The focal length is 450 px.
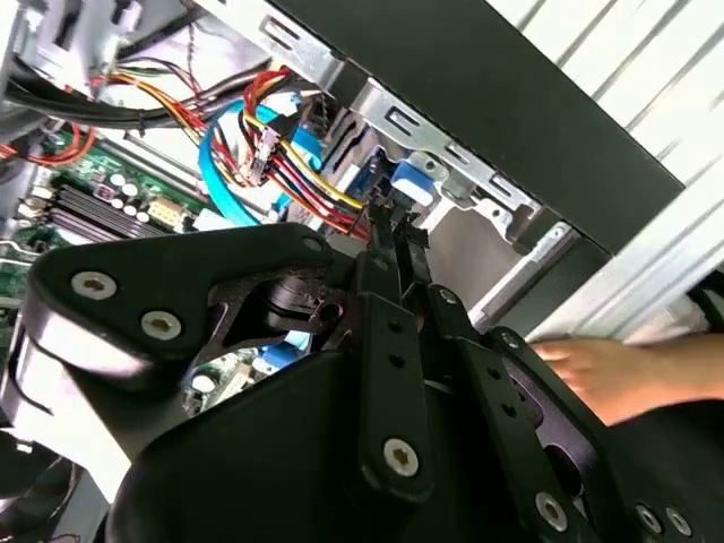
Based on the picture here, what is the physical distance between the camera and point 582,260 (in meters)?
0.181

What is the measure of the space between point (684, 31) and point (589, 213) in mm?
233

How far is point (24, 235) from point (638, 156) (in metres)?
0.382

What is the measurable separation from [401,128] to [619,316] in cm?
37.9

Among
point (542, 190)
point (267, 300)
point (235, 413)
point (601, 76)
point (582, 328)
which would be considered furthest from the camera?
point (582, 328)

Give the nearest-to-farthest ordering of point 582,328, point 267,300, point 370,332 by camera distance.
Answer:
point 370,332 → point 267,300 → point 582,328

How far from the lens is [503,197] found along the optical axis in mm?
170

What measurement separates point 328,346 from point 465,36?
0.101 meters

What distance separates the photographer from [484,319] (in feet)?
0.656

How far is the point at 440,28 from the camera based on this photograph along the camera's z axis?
13.3cm

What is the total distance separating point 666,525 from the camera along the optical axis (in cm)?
7.9

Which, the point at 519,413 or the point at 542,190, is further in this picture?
the point at 542,190

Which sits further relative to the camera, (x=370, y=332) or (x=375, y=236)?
(x=375, y=236)

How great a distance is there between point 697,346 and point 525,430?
1.656ft

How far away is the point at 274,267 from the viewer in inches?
3.82

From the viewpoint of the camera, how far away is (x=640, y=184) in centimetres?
16.5

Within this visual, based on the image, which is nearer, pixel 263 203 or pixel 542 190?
pixel 542 190

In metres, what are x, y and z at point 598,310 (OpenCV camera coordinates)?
(0.229, 0.040, 0.426)

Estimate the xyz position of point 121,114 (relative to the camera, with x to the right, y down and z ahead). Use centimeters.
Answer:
(-13.0, -8.4, 24.2)

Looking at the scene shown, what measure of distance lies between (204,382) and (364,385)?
37.7 centimetres

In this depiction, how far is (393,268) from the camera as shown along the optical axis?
4.77 inches

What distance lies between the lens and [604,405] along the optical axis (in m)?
0.416

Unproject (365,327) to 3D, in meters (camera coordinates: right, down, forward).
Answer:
(0.001, 0.011, 0.088)
